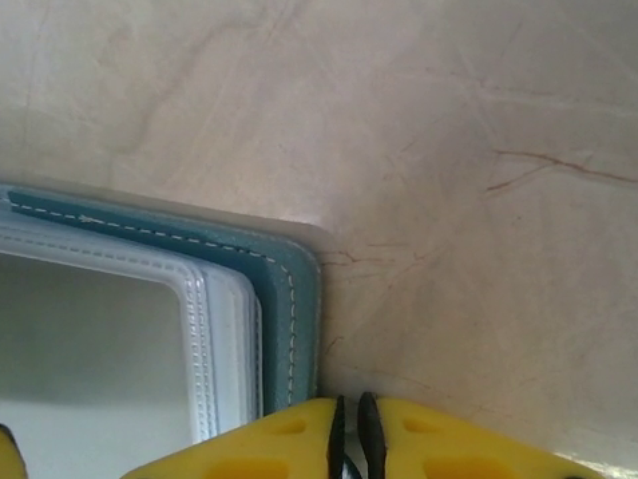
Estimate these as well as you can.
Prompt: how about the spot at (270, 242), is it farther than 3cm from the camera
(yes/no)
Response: Yes

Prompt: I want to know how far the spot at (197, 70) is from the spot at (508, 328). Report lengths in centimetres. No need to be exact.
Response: 6cm

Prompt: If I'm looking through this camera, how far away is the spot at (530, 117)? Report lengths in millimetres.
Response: 62mm

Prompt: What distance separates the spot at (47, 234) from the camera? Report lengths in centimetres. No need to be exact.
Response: 9cm

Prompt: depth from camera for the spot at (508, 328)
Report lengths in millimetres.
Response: 76mm

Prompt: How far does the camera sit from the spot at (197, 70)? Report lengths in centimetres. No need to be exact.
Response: 7cm

